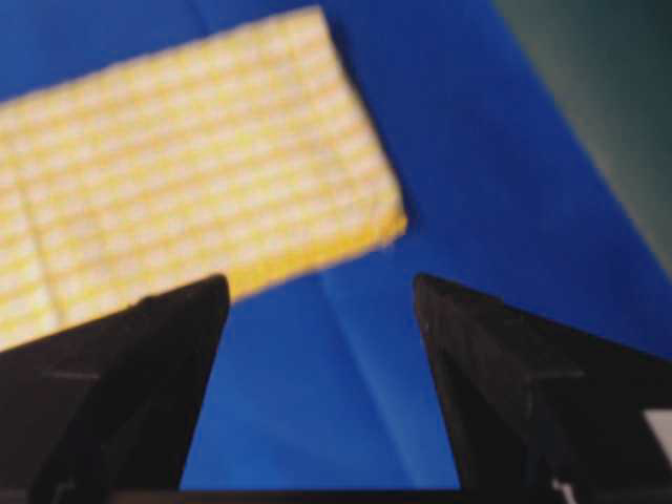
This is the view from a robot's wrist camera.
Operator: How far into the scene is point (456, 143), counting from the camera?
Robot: 34.4 cm
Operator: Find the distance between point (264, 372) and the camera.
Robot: 30.3 cm
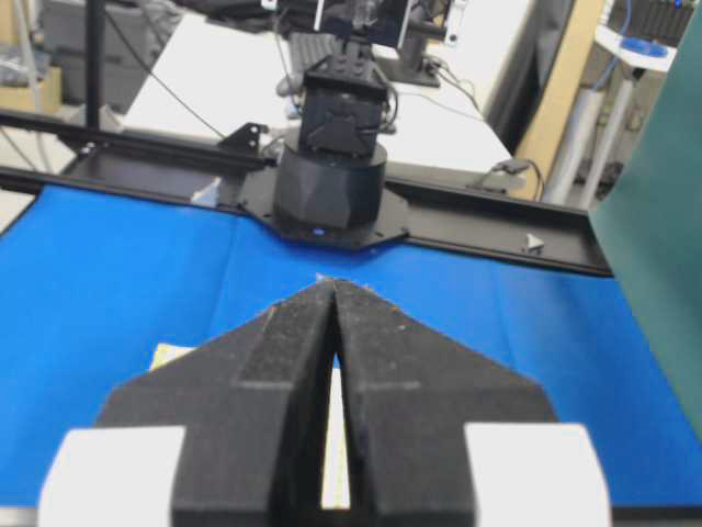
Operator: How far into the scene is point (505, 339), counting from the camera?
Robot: 67.6 cm
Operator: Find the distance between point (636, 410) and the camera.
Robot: 61.9 cm
